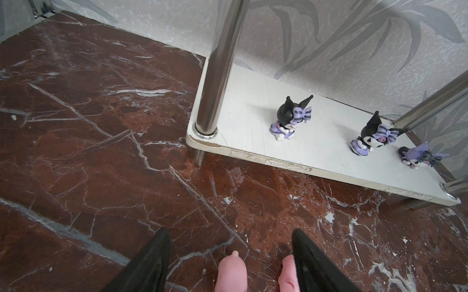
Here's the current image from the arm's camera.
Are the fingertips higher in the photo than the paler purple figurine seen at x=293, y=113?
No.
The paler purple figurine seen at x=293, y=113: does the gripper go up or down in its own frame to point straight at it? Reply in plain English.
You'd move up.
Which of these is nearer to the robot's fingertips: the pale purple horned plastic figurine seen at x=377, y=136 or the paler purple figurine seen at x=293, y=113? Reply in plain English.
My pick is the paler purple figurine.
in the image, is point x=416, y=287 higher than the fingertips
No.
